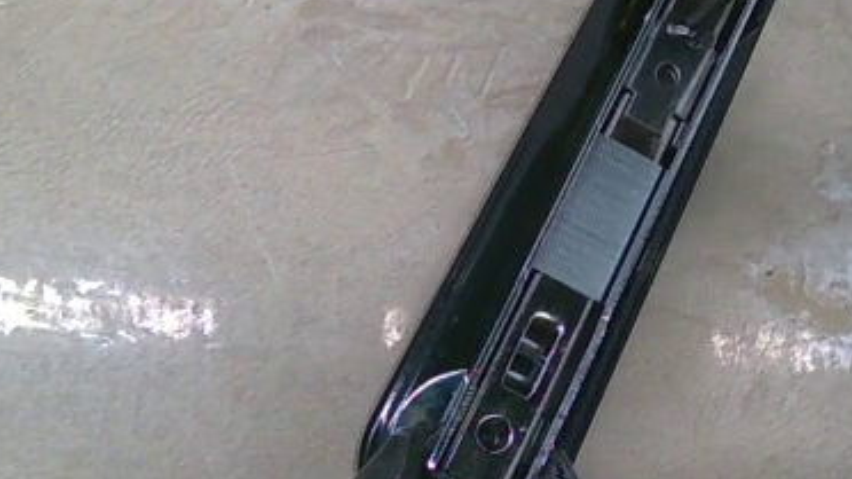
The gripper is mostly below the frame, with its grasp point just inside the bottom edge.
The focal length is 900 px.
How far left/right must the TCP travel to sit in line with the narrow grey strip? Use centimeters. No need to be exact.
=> right by 2
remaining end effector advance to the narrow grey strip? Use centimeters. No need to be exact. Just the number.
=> 3
